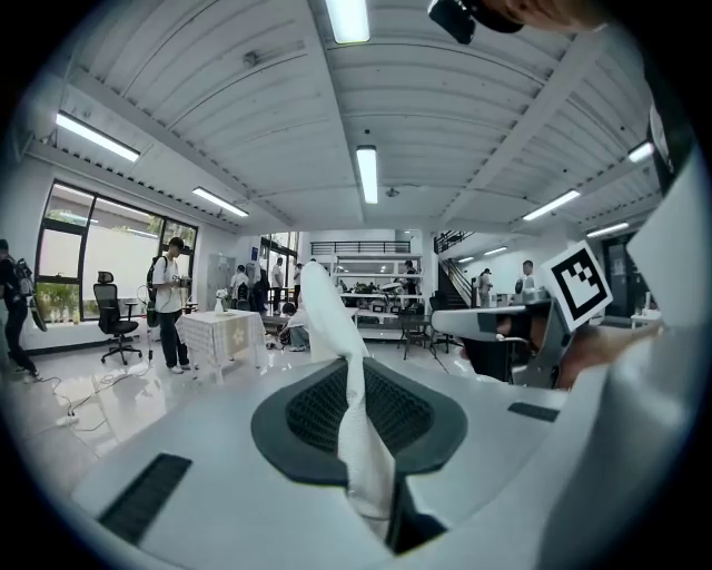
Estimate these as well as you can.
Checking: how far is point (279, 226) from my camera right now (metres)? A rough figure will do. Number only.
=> 4.1
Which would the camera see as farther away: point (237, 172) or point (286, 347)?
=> point (286, 347)
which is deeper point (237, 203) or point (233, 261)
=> point (233, 261)
